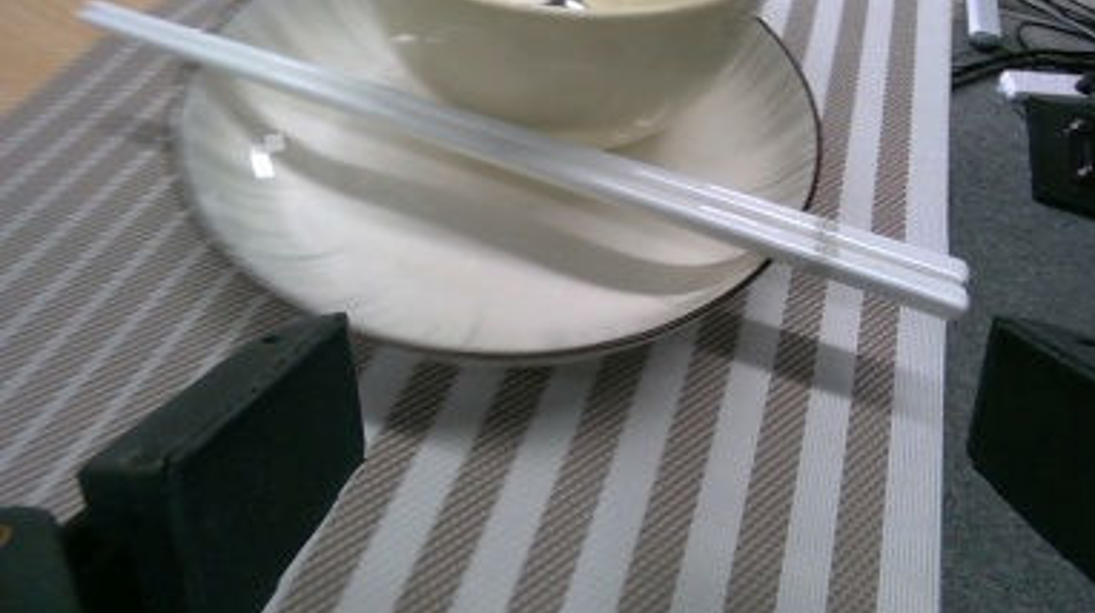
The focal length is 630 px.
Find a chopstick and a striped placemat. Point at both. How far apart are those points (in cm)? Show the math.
Chopstick: at (887, 267), depth ≈ 14.7 cm
Striped placemat: at (677, 491), depth ≈ 15.1 cm
Gap across the image ≈ 7.3 cm
Depth gap = 15.1 - 14.7 = 0.4 cm
Distance = √(gap across the image² + depth gap²) = √(7.3² + 0.4²) = 7.3 cm
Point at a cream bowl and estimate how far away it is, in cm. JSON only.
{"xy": [589, 75], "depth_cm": 14.5}
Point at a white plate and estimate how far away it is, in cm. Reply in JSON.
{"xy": [474, 264], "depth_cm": 17.4}
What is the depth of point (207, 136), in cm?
16.5
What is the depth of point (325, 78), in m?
0.17
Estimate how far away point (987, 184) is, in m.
1.11
